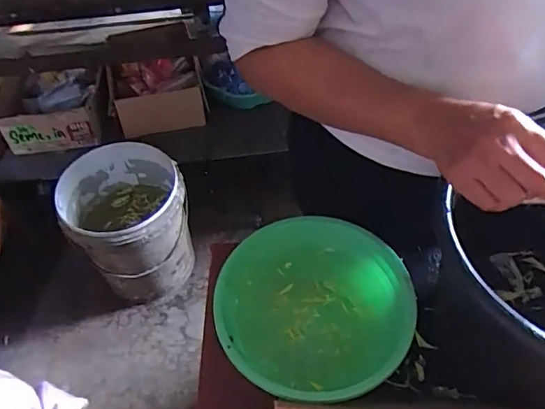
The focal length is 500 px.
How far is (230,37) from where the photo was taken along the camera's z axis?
55.0cm

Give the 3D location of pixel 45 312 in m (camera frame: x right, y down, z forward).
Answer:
(-0.692, 0.327, 1.523)

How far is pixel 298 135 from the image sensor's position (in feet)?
4.672

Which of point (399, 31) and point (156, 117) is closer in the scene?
point (399, 31)

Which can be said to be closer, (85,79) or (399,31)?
(399,31)

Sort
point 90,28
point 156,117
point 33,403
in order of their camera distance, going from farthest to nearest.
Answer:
point 90,28 > point 156,117 > point 33,403

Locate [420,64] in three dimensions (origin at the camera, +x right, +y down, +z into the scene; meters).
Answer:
(0.149, -0.140, 0.500)

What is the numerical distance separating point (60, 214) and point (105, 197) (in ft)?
0.793

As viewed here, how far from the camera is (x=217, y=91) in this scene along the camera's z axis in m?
1.406

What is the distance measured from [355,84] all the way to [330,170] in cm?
93.7

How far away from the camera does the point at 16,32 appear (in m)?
1.953

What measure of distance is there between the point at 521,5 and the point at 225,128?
3.469ft

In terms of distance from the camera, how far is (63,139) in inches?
52.85

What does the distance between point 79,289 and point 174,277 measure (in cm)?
34.9

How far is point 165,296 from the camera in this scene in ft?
4.627

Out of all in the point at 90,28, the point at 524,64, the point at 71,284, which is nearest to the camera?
the point at 524,64

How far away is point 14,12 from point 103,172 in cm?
44.4

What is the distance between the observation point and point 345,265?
0.660 m

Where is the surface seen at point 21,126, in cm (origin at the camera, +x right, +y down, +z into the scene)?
(-65.6, -20.4, 130.7)

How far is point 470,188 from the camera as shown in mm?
407

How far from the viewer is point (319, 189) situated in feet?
4.916

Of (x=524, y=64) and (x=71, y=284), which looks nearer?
(x=524, y=64)

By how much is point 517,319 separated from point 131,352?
3.842 feet
